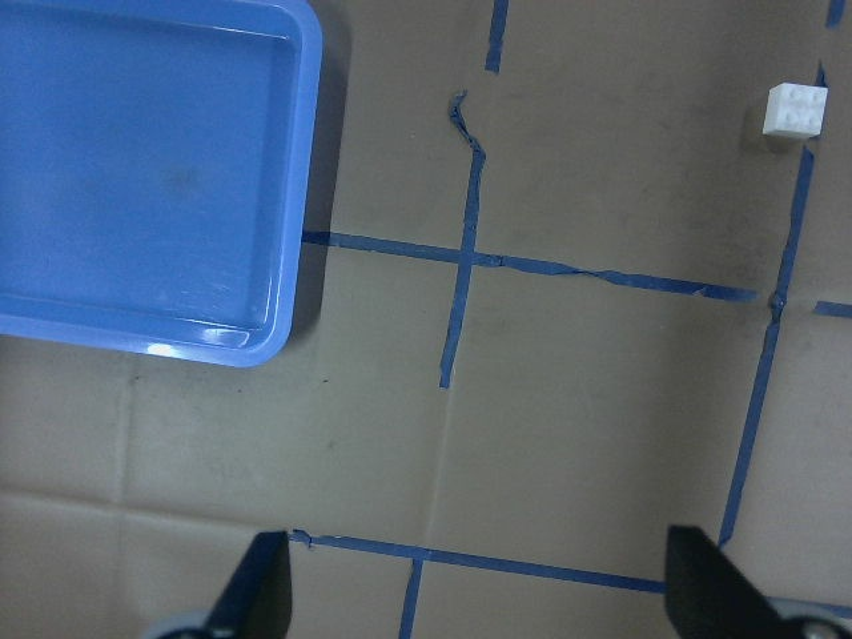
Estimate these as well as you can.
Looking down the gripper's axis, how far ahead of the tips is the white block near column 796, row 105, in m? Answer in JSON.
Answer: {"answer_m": 0.290}
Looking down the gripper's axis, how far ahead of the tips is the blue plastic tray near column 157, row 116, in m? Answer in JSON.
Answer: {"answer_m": 0.317}
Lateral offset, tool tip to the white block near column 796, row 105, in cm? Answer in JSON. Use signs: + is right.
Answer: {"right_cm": 24.3}
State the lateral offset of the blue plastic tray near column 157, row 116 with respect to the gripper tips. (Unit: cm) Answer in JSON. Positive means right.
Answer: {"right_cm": -21.3}
